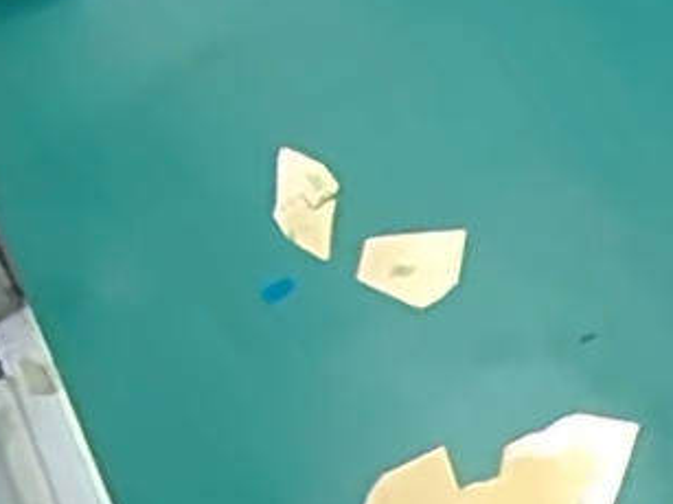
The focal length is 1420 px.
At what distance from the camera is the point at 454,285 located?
0.369 m

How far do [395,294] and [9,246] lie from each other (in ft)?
0.430

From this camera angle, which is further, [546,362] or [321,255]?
[321,255]

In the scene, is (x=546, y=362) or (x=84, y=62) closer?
(x=546, y=362)

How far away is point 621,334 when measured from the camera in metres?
0.336

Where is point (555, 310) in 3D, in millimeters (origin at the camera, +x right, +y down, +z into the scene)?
(54, 14, 349)

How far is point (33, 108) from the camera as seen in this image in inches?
18.86

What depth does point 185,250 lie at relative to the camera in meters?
0.415

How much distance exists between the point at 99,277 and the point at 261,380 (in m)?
0.074

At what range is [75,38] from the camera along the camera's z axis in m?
0.497

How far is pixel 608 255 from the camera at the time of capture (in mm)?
348

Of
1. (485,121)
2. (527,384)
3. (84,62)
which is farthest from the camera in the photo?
(84,62)

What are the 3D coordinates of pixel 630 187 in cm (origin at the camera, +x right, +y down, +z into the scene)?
(7.4, -1.7, 35.6)

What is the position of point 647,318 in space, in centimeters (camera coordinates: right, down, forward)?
(7.4, 1.6, 33.3)

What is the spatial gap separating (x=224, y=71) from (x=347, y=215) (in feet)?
0.264

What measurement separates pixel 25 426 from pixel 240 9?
15.7 centimetres

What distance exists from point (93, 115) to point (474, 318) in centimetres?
16.8

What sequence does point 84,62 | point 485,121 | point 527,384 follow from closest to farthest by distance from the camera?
point 527,384 → point 485,121 → point 84,62

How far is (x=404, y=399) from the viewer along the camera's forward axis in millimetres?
350

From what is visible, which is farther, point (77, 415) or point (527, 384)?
point (77, 415)

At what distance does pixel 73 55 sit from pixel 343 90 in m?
0.109

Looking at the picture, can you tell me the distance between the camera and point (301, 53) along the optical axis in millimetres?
447

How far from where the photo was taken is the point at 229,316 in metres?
0.396
